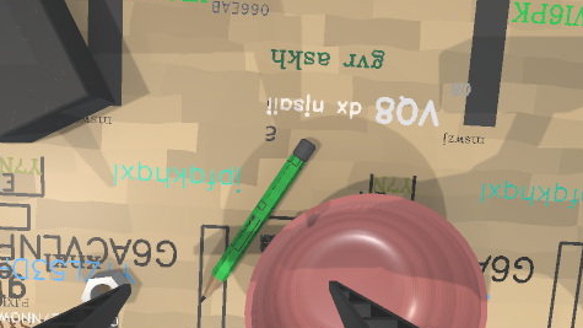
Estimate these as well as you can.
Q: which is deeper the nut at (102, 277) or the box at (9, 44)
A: the nut
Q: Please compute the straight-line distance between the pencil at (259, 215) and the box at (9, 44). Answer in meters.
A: 0.131 m
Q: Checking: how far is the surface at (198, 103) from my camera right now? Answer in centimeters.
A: 18.0 cm
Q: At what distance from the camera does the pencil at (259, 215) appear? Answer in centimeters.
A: 17.8 cm
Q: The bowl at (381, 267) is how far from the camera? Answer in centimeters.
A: 19.0 cm
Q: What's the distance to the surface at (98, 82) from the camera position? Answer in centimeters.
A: 16.4 cm
